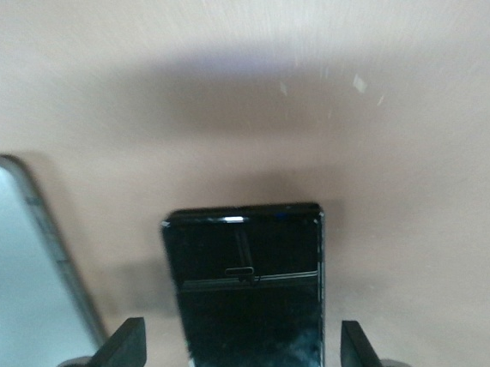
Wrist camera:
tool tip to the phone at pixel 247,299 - 1.1 inches
